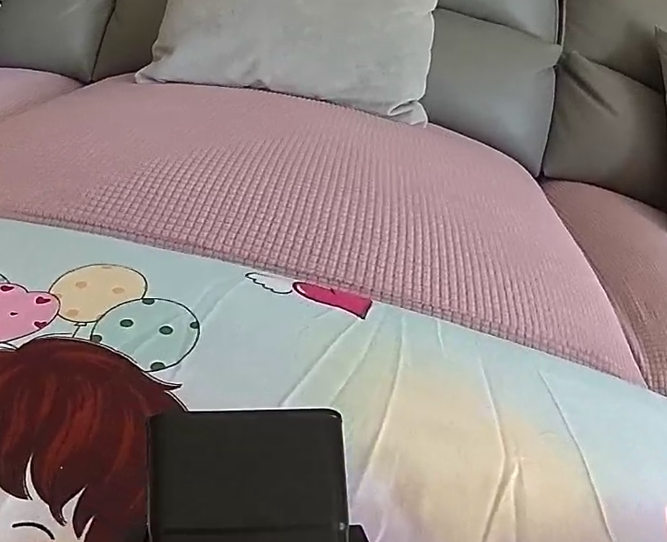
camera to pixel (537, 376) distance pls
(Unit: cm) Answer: 33.2 cm
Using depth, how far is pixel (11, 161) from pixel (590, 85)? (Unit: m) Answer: 0.895 m
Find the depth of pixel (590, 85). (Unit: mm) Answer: 855 mm
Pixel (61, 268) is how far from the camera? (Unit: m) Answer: 0.311 m
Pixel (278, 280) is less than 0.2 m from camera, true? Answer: no
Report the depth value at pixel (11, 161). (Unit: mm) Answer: 462 mm
